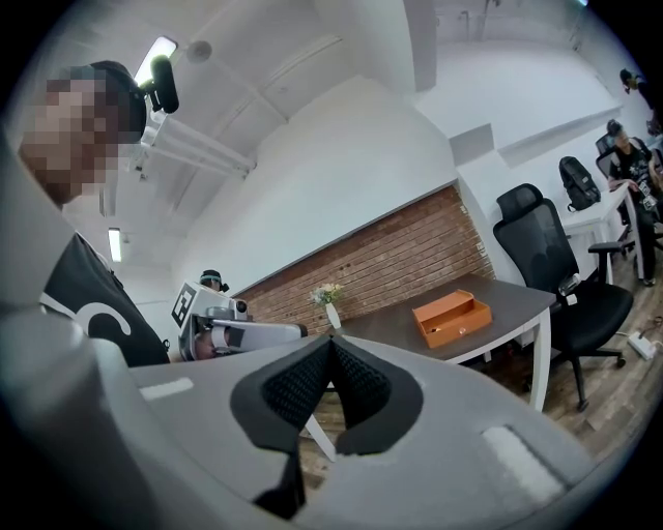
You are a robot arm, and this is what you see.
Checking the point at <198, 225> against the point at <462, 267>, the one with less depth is the point at <462, 267>.
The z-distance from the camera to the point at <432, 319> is 52 cm.
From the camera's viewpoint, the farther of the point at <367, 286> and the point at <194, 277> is the point at <194, 277>.
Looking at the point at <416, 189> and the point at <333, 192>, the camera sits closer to the point at <416, 189>.
